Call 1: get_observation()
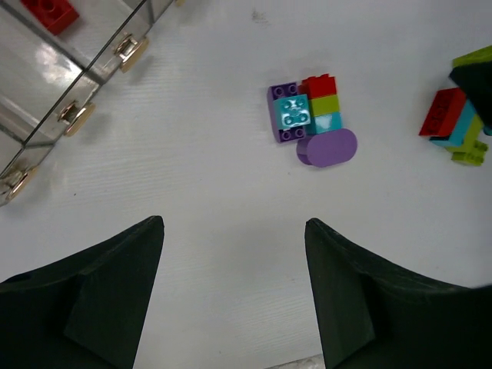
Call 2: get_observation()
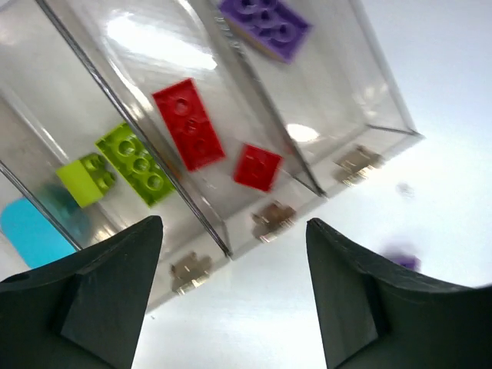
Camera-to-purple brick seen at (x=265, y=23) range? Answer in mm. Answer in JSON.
{"value_mm": 201}
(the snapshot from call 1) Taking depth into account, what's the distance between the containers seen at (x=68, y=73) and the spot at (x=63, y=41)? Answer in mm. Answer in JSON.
{"value_mm": 30}
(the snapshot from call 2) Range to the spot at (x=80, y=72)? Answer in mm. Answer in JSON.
{"value_mm": 216}
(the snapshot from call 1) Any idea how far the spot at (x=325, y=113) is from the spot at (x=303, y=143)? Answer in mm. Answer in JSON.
{"value_mm": 39}
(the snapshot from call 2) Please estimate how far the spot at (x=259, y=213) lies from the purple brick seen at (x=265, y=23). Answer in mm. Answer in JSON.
{"value_mm": 141}
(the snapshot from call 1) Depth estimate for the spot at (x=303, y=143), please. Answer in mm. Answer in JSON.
{"value_mm": 338}
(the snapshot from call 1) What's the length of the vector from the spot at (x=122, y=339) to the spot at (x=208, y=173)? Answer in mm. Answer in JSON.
{"value_mm": 249}
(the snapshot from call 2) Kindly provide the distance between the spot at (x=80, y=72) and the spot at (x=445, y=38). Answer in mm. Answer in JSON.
{"value_mm": 288}
